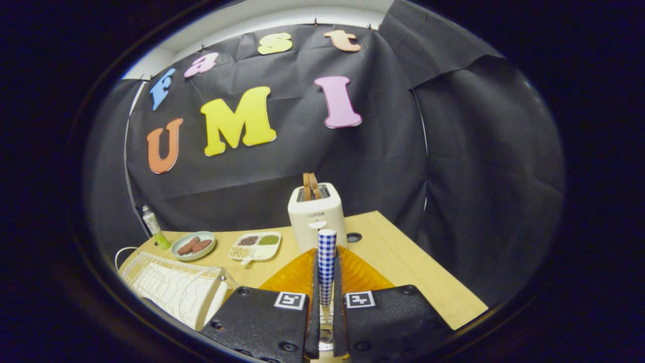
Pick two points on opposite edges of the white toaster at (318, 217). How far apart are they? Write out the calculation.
Real span: about 12.1 cm
Edge pixels: (291, 222), (343, 213)
Span in the image = sqrt((343 - 291)^2 + (222 - 213)^2) = 53 px
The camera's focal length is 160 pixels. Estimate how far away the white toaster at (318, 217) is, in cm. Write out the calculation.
Depth = focal length * real span / span in the image = 160 * 12.1 / 53 = 36.5 cm
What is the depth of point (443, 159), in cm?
58.0
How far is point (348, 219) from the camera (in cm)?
70.3
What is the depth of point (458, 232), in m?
0.505
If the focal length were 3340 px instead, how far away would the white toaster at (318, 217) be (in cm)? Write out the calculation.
Depth = focal length * real span / span in the image = 3340 * 12.1 / 53 = 762.5 cm
